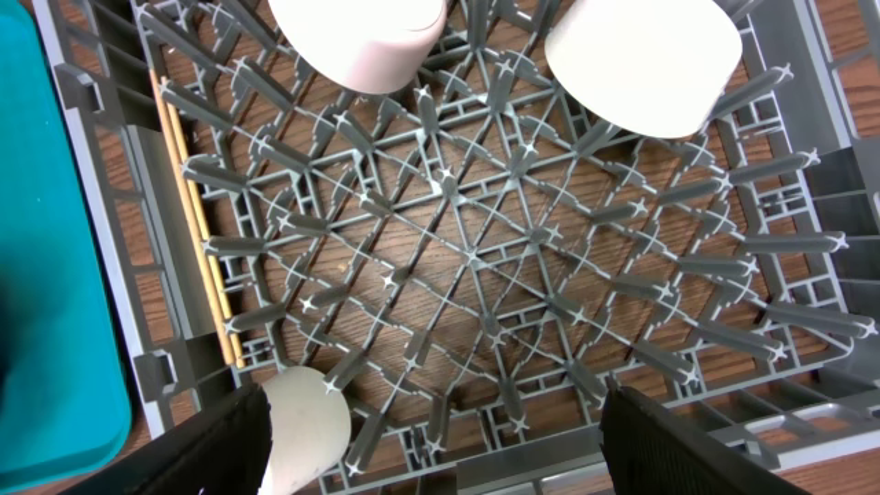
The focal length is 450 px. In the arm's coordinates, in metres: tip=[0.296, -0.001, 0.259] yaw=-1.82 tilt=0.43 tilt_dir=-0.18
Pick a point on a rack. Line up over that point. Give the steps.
Rack: pixel (468, 275)
Where the gripper would land: (446, 291)
Error right in the image: about 0.016 m
Error up in the image: about 0.012 m
Image right, in the arm's axes = (cos(yaw), sin(yaw)) = (cos(-1.82), sin(-1.82)) = (-0.247, -0.969)
Image up, in the arm's axes = (-sin(yaw), cos(yaw)) = (0.969, -0.247)
Move = error right * image right + error up * image up = 0.016 * (-0.247, -0.969) + 0.012 * (0.969, -0.247) = (0.008, -0.018) m
Goal = tip + move = (0.296, -0.001) + (0.008, -0.018) = (0.304, -0.019) m
Length of the move = sqrt(0.008^2 + (-0.018)^2) = 0.01970 m
Lined up before the move (within 0.02 m)? 0.01970 < 0.02, so yes
